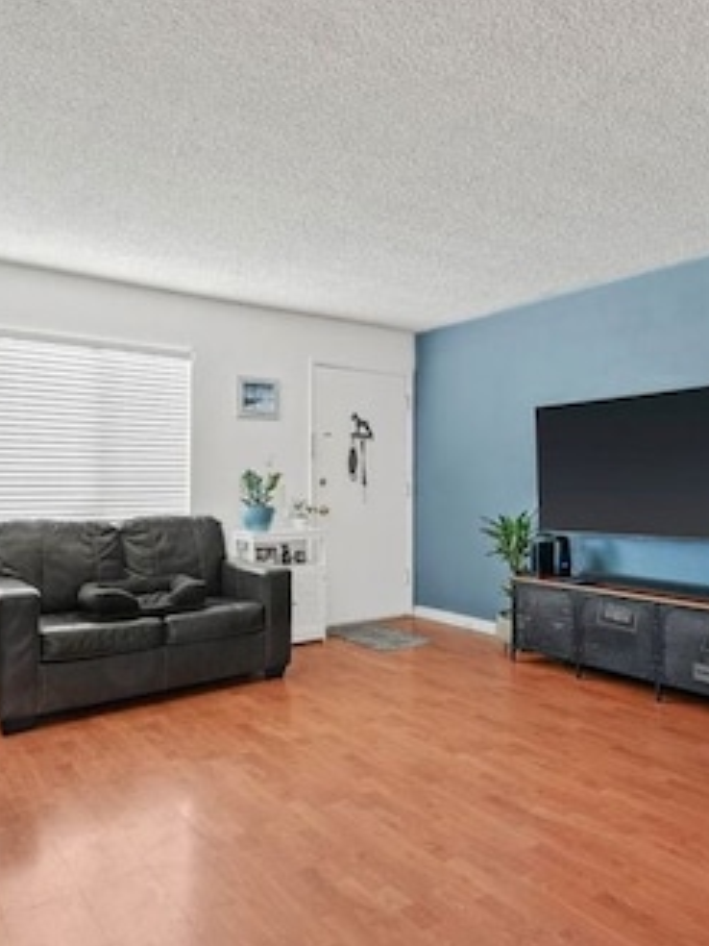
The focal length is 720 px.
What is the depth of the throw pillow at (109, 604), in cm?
365.0
